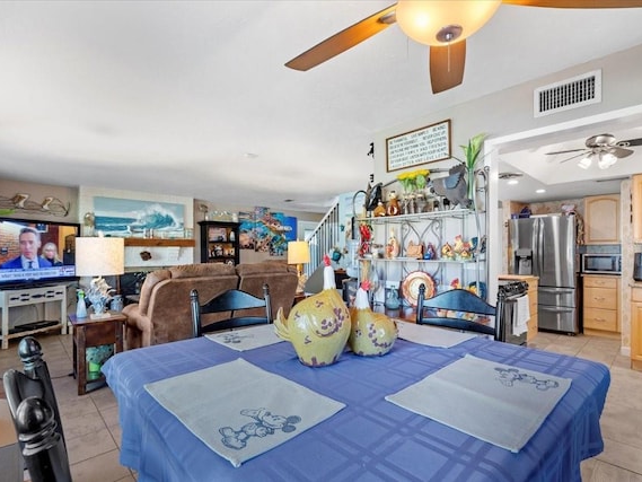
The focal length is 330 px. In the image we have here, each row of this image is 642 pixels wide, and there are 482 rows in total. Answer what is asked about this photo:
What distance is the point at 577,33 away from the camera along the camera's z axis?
1718 millimetres

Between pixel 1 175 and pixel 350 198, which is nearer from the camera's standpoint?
pixel 1 175

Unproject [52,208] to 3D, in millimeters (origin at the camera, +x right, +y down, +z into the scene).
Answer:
(-4298, -523, 5358)

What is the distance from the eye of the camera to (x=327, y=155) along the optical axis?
3.89 meters

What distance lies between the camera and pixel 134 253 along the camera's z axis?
5.97 m

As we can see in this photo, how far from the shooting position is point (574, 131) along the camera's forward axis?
6.73 feet

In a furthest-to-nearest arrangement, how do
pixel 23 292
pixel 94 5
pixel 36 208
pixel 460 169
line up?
pixel 36 208, pixel 23 292, pixel 460 169, pixel 94 5

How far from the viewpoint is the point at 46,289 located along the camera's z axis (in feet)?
15.6

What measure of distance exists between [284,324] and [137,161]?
376 centimetres

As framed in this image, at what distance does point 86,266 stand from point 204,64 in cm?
189

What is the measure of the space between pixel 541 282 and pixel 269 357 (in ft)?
16.5

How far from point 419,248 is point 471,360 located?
1.64 m

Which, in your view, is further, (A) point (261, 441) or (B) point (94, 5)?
(B) point (94, 5)

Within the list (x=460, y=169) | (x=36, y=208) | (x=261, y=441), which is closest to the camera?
(x=261, y=441)

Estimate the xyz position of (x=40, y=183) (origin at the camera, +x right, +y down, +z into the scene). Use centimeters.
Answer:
(-434, -89, 517)

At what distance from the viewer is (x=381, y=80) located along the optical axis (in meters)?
2.20

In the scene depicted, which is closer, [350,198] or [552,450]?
[552,450]

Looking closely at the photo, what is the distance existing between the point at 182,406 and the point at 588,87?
2.59 meters

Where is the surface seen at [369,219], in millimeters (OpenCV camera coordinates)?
(420, -184, 2878)

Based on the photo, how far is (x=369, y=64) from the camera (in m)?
2.02

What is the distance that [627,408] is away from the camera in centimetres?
252

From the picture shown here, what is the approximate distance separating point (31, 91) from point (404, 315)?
9.88 ft

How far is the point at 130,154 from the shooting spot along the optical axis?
12.2 feet
